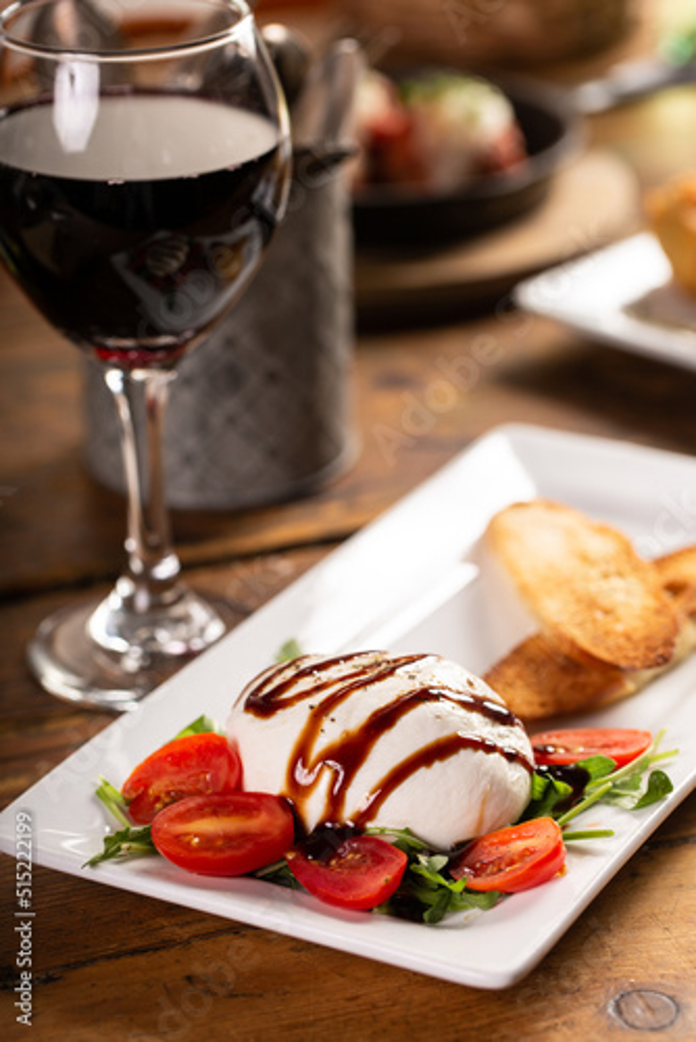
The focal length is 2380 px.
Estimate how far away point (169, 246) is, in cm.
77.3
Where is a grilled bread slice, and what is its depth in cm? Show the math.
Position in the image: (586, 586)
Endpoints: (501, 511), (669, 659)
Size in the image = sqrt((669 - 501)^2 + (659 - 511)^2) = 224 px
Physical size ≈ 7.7 cm
Depth = focal length * physical size / size in the image = 2380 * 7.7 / 224 = 81.8 cm
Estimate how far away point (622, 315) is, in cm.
106.6
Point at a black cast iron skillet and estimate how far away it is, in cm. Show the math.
Position in the image: (482, 192)
Endpoints: (359, 244), (580, 119)
Size in the image = sqrt((580 - 359)^2 + (244 - 119)^2) = 254 px
Physical size ≈ 12.2 cm
Depth = focal length * physical size / size in the image = 2380 * 12.2 / 254 = 114.3 cm
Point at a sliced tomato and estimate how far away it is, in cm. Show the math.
Position in the image: (224, 832)
Endpoints: (153, 838), (292, 826)
Size in the image = sqrt((292 - 153)^2 + (838 - 826)^2) = 140 px
Physical size ≈ 4.0 cm
Depth = focal length * physical size / size in the image = 2380 * 4.0 / 140 = 68.0 cm
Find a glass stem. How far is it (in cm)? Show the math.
Position in the image: (144, 490)
Endpoints: (138, 371), (151, 609)
Size in the image = sqrt((151 - 138)^2 + (609 - 371)^2) = 238 px
Physical size ≈ 8.4 cm
Depth = focal length * physical size / size in the image = 2380 * 8.4 / 238 = 84.0 cm
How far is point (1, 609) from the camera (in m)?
0.878
